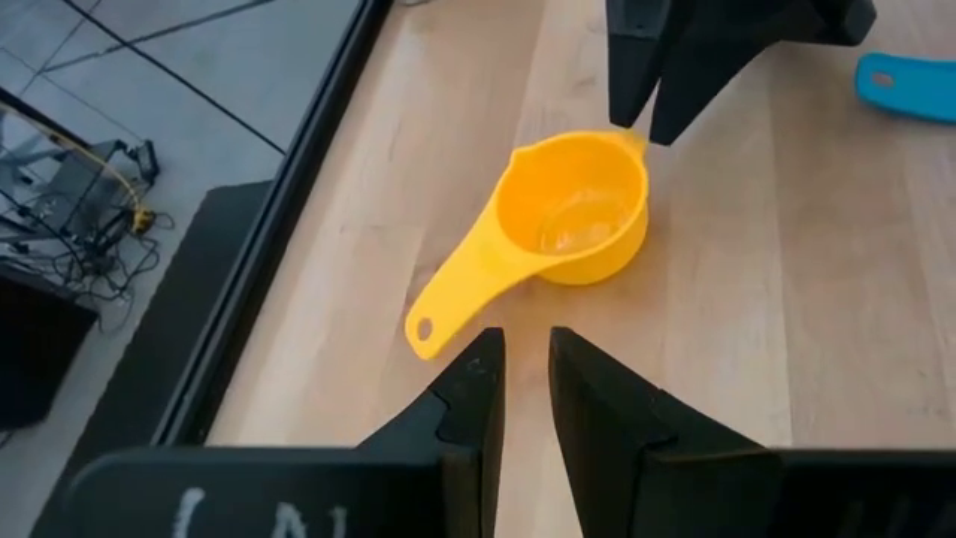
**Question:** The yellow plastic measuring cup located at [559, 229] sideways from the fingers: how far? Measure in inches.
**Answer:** Roughly 1.2in to the right for the yellow plastic measuring cup located at [559, 229].

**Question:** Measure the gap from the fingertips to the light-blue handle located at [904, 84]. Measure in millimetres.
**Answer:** The light-blue handle located at [904, 84] is 230mm away.

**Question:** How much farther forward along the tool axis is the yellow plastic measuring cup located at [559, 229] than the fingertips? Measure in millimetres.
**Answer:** Approx. 151mm.

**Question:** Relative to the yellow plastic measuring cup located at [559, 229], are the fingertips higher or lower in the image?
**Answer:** In the image, the fingertips appear lower than the yellow plastic measuring cup located at [559, 229].

